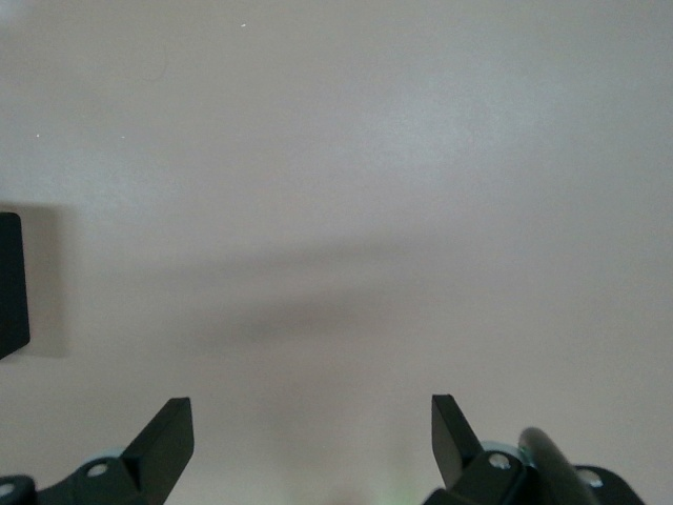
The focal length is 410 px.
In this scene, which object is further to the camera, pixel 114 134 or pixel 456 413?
pixel 114 134

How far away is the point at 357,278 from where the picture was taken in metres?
0.601

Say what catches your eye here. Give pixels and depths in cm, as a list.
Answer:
- tray (9, 285): 62.4 cm

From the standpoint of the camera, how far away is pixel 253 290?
0.622 m

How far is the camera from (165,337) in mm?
652

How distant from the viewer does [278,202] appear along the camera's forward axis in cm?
59.5

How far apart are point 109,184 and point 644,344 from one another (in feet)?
2.690

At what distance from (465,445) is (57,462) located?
0.866 meters

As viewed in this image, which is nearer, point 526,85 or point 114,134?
point 526,85

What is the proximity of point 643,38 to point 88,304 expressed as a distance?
0.878 metres

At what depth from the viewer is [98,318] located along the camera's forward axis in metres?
0.659

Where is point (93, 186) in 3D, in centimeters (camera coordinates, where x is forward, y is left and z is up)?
(62.1, 37.9, 10.4)

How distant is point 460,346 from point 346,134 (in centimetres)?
35.0

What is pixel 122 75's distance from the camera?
58.7 cm

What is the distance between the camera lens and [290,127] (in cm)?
57.5

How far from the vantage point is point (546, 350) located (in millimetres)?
590

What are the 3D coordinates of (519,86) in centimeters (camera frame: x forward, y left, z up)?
(53.4, -23.9, 22.1)

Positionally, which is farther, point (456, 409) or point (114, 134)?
point (114, 134)
